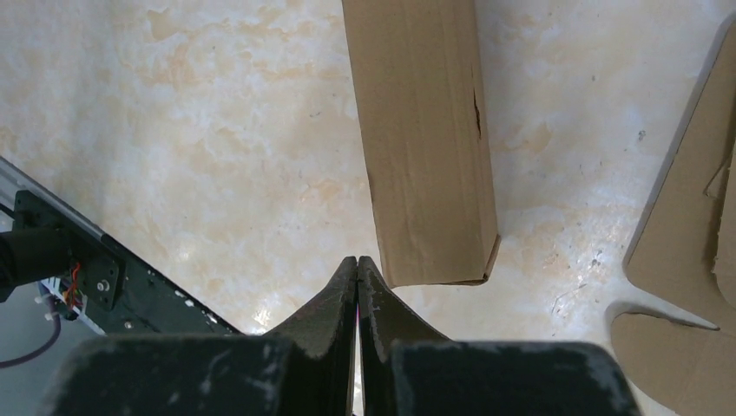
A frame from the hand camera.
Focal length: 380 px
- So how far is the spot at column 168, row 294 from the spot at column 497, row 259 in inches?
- ~13.6 inches
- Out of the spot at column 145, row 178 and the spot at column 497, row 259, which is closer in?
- the spot at column 497, row 259
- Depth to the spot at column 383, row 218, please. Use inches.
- ~7.4 inches
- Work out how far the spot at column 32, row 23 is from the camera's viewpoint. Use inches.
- ~16.7 inches
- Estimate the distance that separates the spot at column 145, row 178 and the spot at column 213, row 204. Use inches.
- ~3.7 inches
